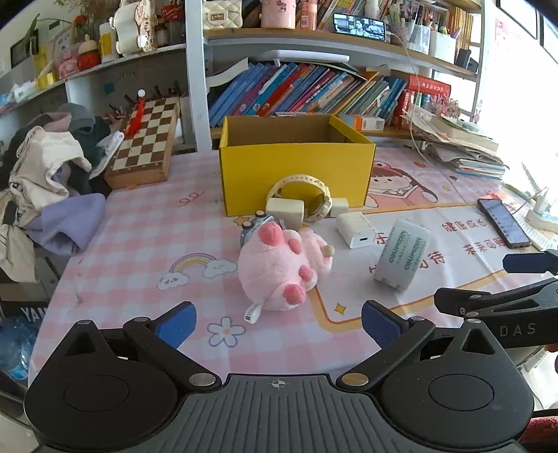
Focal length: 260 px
Q1. The pink plush pig @ (x=279, y=268) vs the spot at pixel (x=492, y=206): is the first one nearer the camera? Yes or no?
A1. yes

Q2. Answer this for the image: the open yellow box @ (x=250, y=168) closer to the camera than the chessboard @ (x=146, y=143)? Yes or no?
A2. yes

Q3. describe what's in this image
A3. A black gripper faces a cluttered table with a pink plush toy, a yellow box and small items, with a row of books on a shelf behind and a pile of clothes and a checkered board off to the left.

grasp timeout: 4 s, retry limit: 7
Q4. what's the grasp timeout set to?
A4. 4 s

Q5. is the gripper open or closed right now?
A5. It's open, with a wide gap between the two black fingers.

Q6. What's the distance from my viewpoint to the spot @ (x=300, y=195) in inches?
A6. 15.4

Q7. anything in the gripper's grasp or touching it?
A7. No, it doesn't appear to be holding anything.

